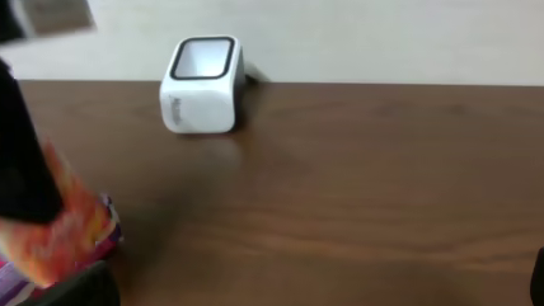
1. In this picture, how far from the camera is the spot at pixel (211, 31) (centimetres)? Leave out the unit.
60.8
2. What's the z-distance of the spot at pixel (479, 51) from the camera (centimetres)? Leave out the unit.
53.2
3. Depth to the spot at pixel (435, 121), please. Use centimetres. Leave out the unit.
48.4
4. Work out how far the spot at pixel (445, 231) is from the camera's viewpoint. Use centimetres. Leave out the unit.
33.0
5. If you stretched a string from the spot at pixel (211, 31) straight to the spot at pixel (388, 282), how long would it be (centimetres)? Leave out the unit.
44.8
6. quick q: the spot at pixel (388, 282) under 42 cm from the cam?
Yes.
